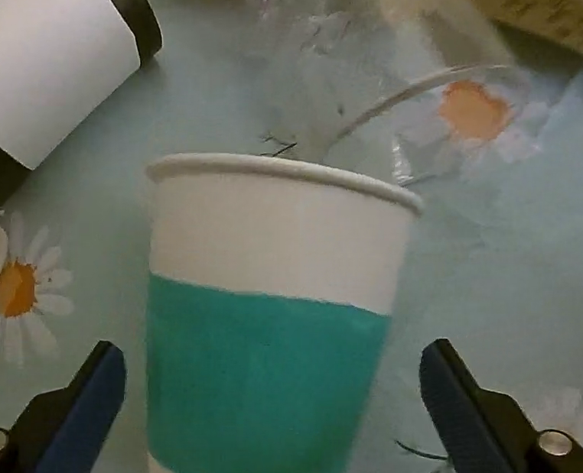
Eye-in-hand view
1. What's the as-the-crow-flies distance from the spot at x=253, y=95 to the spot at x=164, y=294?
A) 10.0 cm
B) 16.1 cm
A)
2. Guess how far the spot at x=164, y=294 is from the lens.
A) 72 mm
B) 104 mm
B)
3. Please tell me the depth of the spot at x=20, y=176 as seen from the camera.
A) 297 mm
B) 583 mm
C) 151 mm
C)
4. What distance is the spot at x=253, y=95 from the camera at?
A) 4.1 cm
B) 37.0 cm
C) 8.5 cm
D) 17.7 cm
D)
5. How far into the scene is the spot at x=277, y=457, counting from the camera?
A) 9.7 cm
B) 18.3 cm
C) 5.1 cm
A)
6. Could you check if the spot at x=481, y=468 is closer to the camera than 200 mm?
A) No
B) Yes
B)
